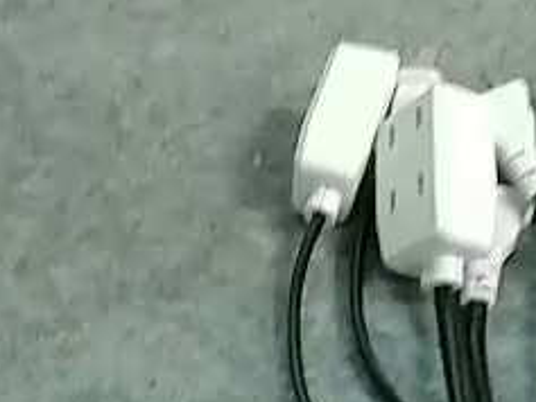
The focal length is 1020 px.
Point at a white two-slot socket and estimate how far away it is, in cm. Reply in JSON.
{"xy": [435, 177], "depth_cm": 26.7}
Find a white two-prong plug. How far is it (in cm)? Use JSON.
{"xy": [360, 75], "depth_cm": 30.0}
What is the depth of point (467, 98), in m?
0.279
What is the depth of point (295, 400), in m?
0.269
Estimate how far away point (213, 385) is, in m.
0.277
